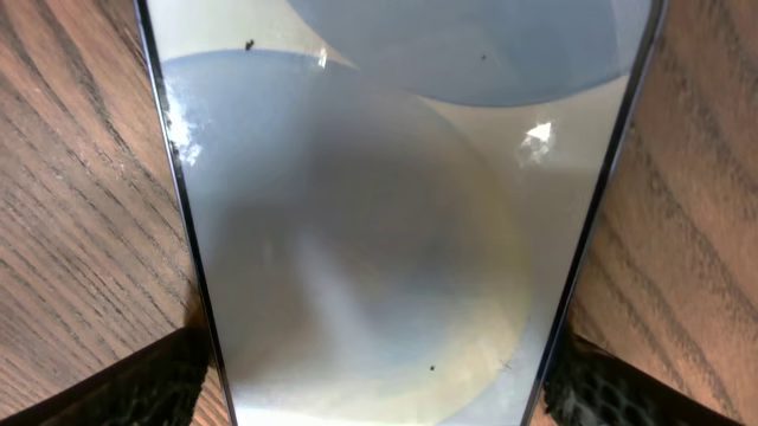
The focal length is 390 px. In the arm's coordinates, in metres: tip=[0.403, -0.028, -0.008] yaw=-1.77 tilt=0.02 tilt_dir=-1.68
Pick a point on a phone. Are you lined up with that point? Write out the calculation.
Phone: pixel (393, 129)
Going straight down, the gripper lands at: (376, 349)
Gap right in the picture ≈ 0.002 m
Gap up in the picture ≈ 0.056 m
Picture right, in the arm's axes = (cos(yaw), sin(yaw)) = (cos(-1.77), sin(-1.77)) = (-0.198, -0.980)
Picture up, in the arm's axes = (-sin(yaw), cos(yaw)) = (0.980, -0.198)
Move = gap right · picture right + gap up · picture up = 0.002 · (-0.198, -0.980) + 0.056 · (0.980, -0.198) = (0.054, -0.013) m
Goal = tip + move = (0.403, -0.028) + (0.054, -0.013) = (0.457, -0.041) m
Length of the move = √(0.054² + (-0.013)²) = 0.056 m
Lined up (within 0.02 m)? 0.056 ≥ 0.02, so no
